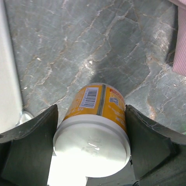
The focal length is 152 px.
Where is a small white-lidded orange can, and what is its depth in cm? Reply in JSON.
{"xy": [93, 143], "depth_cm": 11.1}
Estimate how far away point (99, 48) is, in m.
0.192
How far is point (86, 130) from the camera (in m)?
0.107
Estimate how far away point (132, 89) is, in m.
0.201
